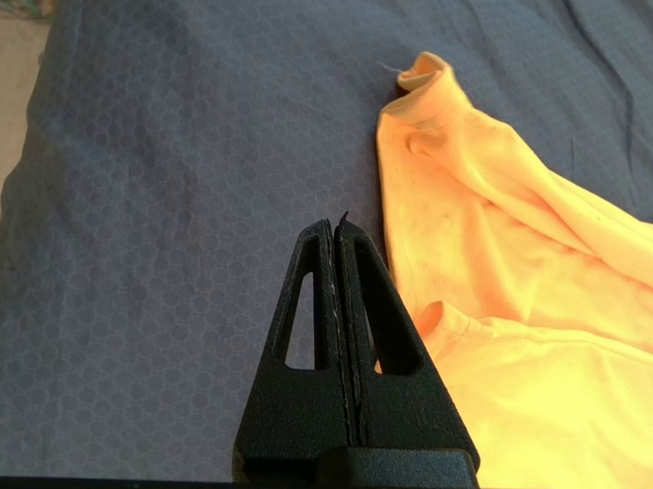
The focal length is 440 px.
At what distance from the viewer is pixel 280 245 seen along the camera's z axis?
20.9cm

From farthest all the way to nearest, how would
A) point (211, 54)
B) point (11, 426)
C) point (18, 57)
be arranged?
point (18, 57) > point (211, 54) > point (11, 426)

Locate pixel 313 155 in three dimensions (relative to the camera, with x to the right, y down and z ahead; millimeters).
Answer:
(-8, -45, 224)

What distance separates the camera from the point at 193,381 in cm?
18.6

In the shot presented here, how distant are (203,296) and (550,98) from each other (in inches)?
10.64

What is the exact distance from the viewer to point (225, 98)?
20.8cm

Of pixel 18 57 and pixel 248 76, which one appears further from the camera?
pixel 18 57

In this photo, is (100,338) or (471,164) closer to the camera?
(100,338)

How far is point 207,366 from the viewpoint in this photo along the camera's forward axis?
7.44 inches

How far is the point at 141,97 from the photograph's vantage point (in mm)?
198

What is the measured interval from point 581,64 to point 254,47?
25.3 cm

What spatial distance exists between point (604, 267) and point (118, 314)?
0.30m

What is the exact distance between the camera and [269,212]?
8.23 inches

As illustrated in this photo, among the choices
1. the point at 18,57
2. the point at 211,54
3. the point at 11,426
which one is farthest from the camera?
the point at 18,57

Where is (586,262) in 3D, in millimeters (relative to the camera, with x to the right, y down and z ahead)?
(166, 12, 295)

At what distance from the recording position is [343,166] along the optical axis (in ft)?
0.76

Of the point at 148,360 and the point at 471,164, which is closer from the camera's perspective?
the point at 148,360

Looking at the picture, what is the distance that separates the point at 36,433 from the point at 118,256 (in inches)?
3.06

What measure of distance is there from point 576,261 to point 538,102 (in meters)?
0.11

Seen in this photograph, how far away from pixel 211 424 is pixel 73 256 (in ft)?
0.31

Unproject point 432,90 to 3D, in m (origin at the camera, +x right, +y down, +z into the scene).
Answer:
(0.054, -0.079, 0.233)

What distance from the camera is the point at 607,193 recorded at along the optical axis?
12.86 inches

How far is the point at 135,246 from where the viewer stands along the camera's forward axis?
0.607 feet
